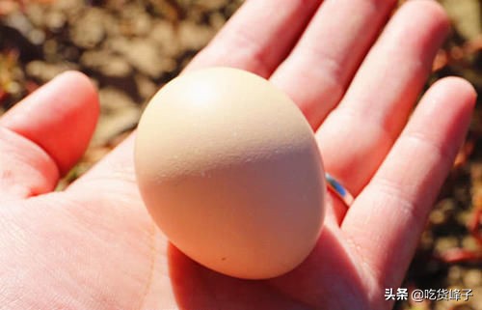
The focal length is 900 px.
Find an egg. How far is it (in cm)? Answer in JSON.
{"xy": [231, 172], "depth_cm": 20.8}
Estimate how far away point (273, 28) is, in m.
0.281
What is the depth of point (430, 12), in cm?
28.1
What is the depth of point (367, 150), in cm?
25.8
